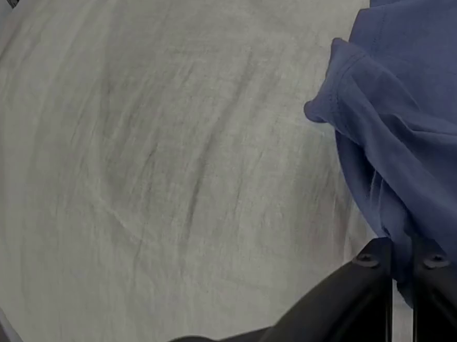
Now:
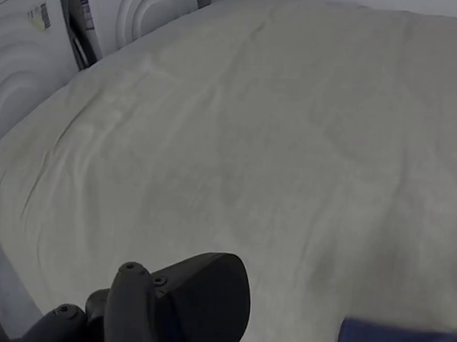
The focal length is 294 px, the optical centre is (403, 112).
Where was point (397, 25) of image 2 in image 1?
out of view
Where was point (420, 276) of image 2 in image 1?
hidden
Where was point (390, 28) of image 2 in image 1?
out of view
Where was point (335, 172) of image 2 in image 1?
[250, 54]
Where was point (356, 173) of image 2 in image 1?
[285, 52]
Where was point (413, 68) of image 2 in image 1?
out of view
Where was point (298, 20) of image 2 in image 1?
out of view
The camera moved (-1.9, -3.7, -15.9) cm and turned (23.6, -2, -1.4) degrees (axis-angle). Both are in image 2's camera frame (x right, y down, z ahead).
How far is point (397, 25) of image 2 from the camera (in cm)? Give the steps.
In image 1: out of view, so can't triangulate
Estimated depth ~ 85.5 cm
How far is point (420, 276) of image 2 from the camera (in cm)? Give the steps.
In image 1: hidden, so can't triangulate
Estimated depth ~ 25.9 cm
